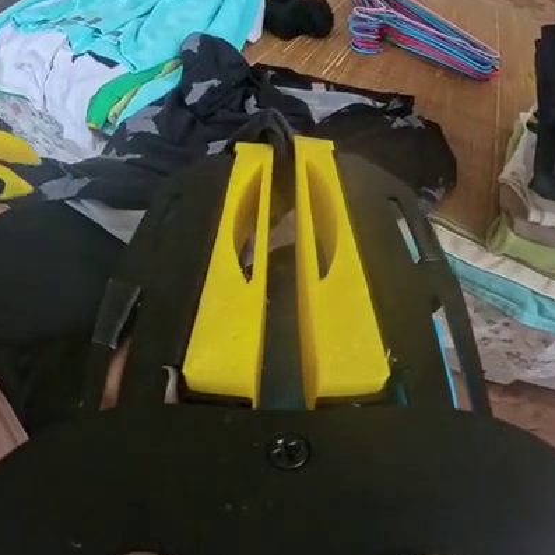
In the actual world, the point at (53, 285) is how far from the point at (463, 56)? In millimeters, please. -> Approximately 932 millimeters.
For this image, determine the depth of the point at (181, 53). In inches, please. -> Approximately 27.1 inches.
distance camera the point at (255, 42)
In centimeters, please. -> Approximately 83.9 centimeters.
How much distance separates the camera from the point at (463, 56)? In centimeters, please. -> Approximately 74.6 centimeters.
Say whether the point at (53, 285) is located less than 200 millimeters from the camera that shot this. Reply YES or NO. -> NO.
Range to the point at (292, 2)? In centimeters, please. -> Approximately 82.6 centimeters.
